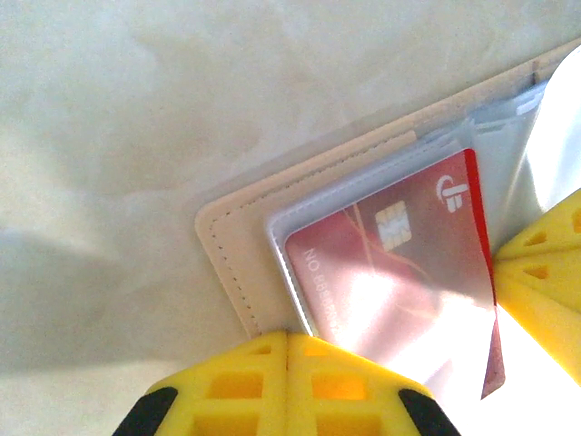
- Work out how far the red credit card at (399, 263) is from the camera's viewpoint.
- The depth is 3.6 inches.
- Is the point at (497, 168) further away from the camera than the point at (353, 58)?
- yes
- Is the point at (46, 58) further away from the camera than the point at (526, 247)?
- no
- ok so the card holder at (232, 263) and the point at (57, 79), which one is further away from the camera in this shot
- The more distant is the card holder at (232, 263).
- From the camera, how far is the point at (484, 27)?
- It's roughly 3.7 inches from the lens.
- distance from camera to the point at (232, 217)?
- 3.3 inches, roughly.
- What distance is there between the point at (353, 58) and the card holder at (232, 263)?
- 2.2 inches or so.
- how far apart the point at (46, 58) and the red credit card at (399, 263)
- Best guess: 3.4 inches.
